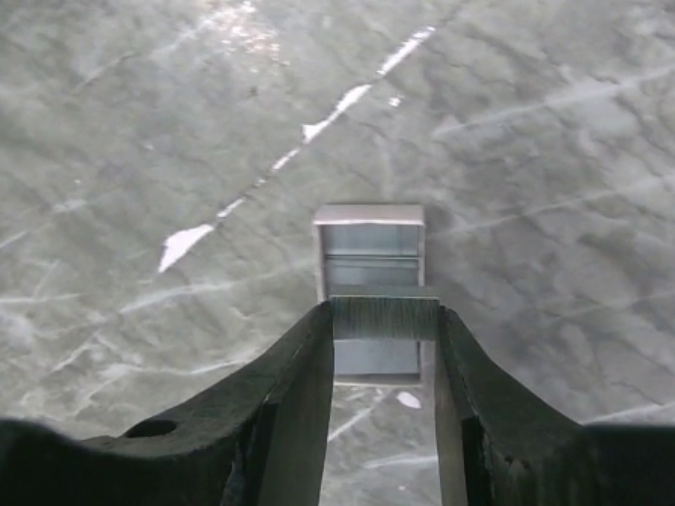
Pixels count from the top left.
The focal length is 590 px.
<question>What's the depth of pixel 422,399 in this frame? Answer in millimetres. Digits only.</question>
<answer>194</answer>
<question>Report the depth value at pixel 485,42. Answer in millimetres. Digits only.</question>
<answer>148</answer>
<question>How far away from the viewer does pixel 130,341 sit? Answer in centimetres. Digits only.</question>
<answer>20.4</answer>
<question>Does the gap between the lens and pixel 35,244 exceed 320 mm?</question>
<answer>no</answer>
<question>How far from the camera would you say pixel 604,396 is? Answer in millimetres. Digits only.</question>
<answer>182</answer>
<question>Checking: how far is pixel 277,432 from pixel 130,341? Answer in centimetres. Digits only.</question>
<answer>13.4</answer>
